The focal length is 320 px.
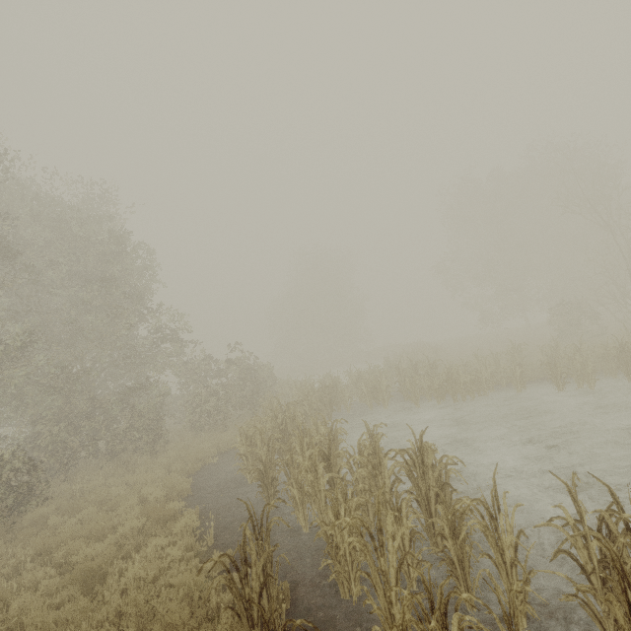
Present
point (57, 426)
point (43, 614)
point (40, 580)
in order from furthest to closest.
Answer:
point (57, 426) > point (40, 580) > point (43, 614)

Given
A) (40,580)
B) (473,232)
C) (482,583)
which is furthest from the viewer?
(473,232)

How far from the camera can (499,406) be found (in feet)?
40.7

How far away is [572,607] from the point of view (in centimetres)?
397

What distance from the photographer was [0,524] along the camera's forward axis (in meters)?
9.05

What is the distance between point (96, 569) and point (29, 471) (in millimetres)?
6730

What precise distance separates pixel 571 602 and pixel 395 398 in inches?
522

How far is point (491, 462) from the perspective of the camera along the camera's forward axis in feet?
26.7

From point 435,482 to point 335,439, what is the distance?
4.09 meters

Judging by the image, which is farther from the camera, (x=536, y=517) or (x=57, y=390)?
(x=57, y=390)

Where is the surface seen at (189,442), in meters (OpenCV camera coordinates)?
(-6.17, 6.22, 15.49)

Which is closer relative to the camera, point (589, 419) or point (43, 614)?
point (43, 614)

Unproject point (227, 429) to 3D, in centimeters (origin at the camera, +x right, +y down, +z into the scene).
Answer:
(-478, 616, 1708)

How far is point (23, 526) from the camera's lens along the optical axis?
31.9 feet

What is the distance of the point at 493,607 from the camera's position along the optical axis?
4.18 m

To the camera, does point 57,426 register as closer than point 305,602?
No

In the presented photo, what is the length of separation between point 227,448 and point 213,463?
1.71 metres

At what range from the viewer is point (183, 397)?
66.6 ft

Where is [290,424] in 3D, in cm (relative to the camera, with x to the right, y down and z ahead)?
(-87, 375, 1087)

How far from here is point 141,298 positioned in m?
14.9

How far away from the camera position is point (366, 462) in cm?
640
